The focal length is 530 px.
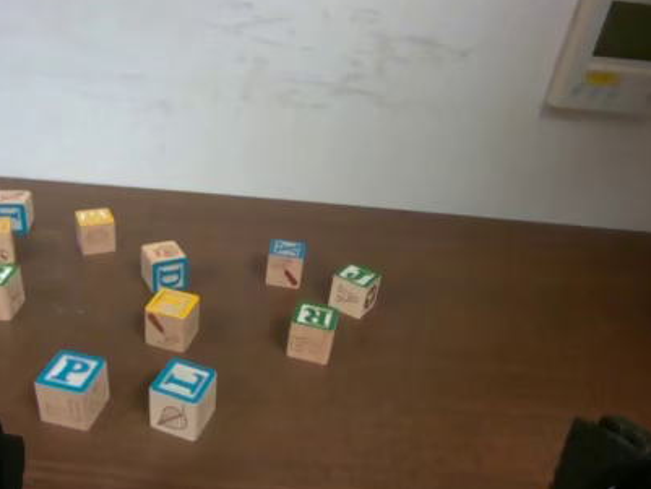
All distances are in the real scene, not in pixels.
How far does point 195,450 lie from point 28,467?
8.82 inches

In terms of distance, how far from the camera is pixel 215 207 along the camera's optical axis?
0.60m

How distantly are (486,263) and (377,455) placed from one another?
1.008 ft

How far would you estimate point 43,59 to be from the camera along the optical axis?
53.5 centimetres

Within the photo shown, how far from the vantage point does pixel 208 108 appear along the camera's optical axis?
1.922ft

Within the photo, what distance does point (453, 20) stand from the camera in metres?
0.59

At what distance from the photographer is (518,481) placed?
31.7cm

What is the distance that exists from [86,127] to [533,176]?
0.54 m

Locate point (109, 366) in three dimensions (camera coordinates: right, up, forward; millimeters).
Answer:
(-146, -83, 341)

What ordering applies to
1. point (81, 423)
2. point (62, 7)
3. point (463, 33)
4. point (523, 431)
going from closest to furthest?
point (81, 423) < point (523, 431) < point (62, 7) < point (463, 33)

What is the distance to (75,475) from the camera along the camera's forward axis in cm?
26.4

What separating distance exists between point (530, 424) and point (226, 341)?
21.5 centimetres

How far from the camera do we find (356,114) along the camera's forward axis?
2.015 ft

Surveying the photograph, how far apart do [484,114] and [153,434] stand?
1.690 ft

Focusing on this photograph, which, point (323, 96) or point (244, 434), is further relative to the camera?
point (323, 96)

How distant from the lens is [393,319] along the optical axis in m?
0.45

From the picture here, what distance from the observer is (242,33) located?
1.825 feet

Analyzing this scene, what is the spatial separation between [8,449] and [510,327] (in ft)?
1.46

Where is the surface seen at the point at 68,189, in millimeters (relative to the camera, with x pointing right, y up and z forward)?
(-297, 64, 582)

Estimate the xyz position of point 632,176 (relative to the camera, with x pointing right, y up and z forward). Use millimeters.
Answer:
(380, 85, 705)

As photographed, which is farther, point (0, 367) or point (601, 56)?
point (601, 56)

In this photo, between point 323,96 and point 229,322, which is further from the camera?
point 323,96

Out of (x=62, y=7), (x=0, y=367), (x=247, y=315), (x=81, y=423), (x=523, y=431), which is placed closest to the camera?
(x=81, y=423)
